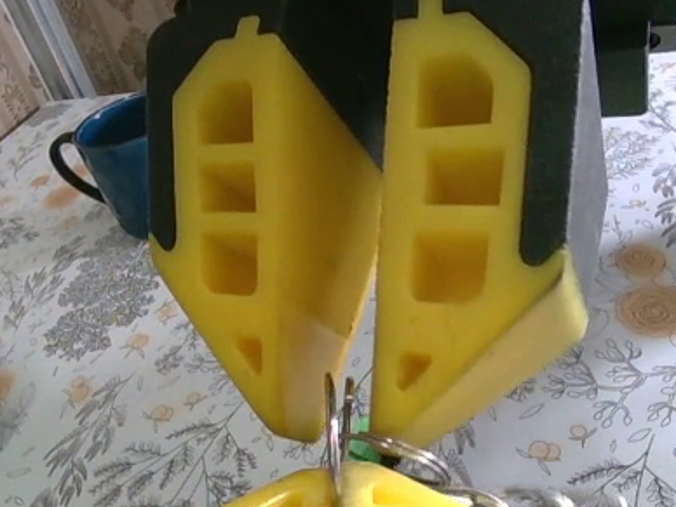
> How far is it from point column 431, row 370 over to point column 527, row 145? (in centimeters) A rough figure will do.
3 centimetres.
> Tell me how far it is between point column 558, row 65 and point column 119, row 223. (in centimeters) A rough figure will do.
51 centimetres.
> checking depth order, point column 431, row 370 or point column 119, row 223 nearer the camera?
Point column 431, row 370.
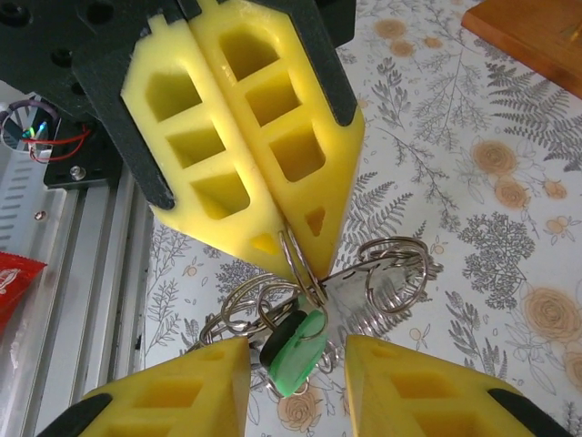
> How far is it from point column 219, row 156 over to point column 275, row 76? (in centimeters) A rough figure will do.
2 centimetres.
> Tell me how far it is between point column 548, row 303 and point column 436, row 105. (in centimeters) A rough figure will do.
22 centimetres.
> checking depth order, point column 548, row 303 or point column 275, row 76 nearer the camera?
Point column 275, row 76.
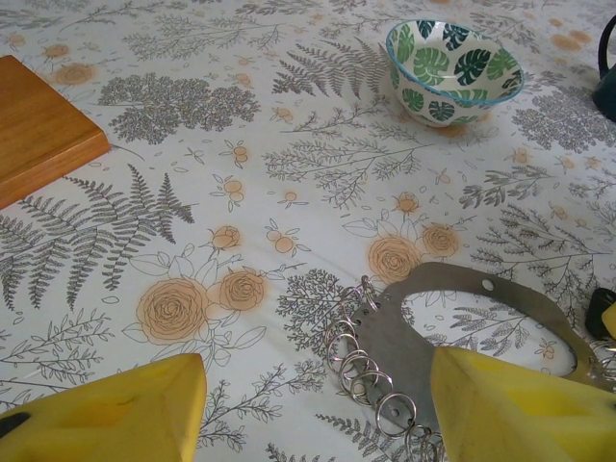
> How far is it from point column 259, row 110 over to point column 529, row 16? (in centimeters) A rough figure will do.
44 centimetres.
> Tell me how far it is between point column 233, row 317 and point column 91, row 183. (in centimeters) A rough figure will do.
14 centimetres.
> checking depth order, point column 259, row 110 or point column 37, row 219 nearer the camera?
Point column 37, row 219.
